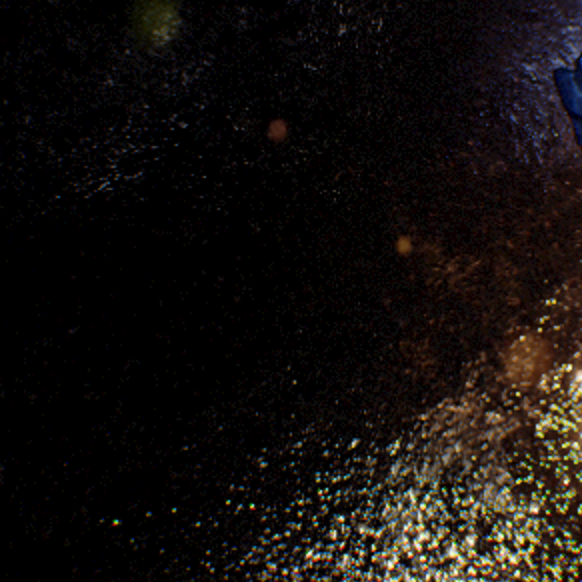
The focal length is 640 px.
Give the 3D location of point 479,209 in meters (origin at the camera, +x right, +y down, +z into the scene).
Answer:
(0.65, -0.29, 2.13)

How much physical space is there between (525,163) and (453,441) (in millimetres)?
1048

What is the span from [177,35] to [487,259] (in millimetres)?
1210

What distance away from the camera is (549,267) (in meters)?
2.20

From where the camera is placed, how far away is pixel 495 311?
2.06 m

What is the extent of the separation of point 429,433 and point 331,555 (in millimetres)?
421

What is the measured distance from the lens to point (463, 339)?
1991 millimetres

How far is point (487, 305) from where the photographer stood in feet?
6.74

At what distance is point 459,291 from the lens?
202 centimetres

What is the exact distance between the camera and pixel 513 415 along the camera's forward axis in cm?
201

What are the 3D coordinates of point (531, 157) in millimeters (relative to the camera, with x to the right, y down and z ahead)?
(906, -505, 2282)

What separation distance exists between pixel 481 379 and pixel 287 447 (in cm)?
67

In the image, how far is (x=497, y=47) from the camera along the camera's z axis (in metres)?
2.34

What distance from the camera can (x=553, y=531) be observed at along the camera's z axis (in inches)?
77.8

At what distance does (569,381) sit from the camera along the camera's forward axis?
212 centimetres

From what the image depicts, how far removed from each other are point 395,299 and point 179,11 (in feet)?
3.51

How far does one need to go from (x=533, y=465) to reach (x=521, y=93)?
4.41ft

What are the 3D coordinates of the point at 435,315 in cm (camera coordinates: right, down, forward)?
(45, 7, 197)
